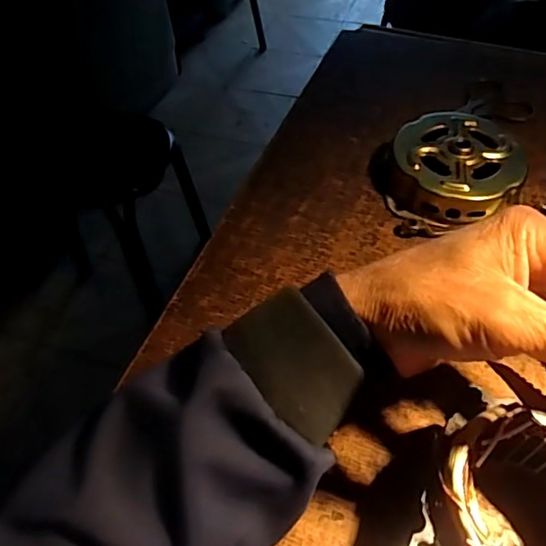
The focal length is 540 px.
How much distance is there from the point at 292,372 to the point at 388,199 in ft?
0.87

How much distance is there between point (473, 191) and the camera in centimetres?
42.8

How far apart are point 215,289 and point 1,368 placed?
1263mm

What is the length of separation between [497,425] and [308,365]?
0.339 feet

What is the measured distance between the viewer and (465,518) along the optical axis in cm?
24.3

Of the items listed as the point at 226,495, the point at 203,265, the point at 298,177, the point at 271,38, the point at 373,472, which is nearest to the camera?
the point at 226,495

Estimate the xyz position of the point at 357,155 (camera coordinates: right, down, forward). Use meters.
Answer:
(0.079, -0.110, 0.505)

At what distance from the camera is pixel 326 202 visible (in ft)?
1.54

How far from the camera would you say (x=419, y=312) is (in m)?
0.23

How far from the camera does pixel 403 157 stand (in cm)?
45.3

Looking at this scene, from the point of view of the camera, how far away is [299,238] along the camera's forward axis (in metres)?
0.44

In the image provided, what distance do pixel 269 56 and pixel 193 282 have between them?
2.02 metres

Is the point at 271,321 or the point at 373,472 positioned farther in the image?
the point at 373,472

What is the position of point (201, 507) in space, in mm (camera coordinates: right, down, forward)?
(-31, 102, 234)

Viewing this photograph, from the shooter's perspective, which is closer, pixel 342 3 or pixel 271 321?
pixel 271 321

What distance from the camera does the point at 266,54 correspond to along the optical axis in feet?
7.32

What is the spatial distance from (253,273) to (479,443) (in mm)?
214

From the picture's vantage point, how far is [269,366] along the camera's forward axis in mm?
243

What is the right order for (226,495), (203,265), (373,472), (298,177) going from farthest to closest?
(298,177), (203,265), (373,472), (226,495)

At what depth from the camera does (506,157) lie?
1.483 ft

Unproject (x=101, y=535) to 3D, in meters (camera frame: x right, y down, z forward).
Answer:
(-0.075, 0.115, 0.236)

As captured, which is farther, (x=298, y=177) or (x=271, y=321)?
(x=298, y=177)

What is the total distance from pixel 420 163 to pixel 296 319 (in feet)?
0.85
